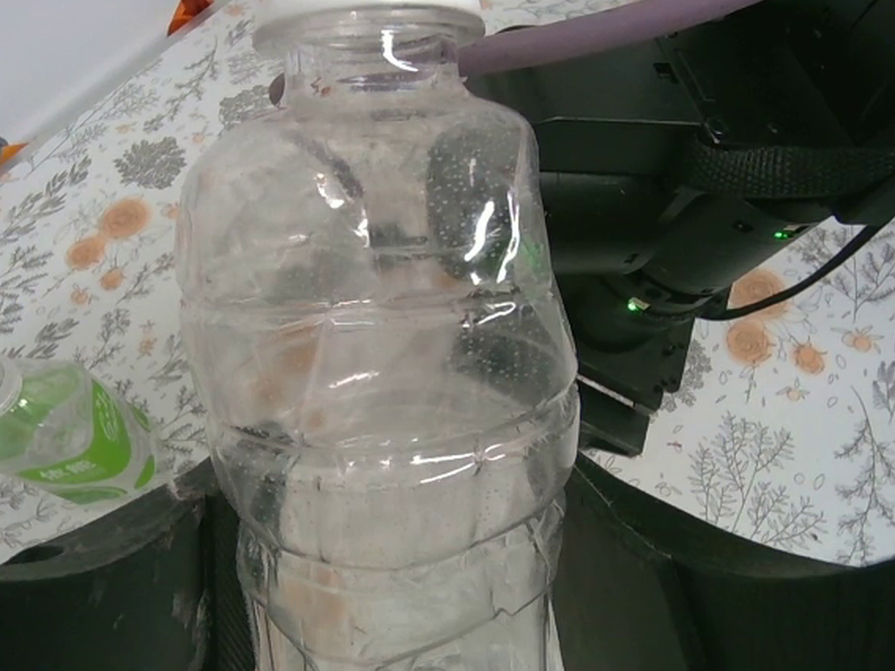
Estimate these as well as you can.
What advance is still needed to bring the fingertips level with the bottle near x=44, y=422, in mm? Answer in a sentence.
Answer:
Only counting the approach direction, the bottle near x=44, y=422 is forward of the fingertip plane by 87 mm.
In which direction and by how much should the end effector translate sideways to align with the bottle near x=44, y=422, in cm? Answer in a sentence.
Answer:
Relative to the jaws, the side-to-side position of the bottle near x=44, y=422 is 17.7 cm left.
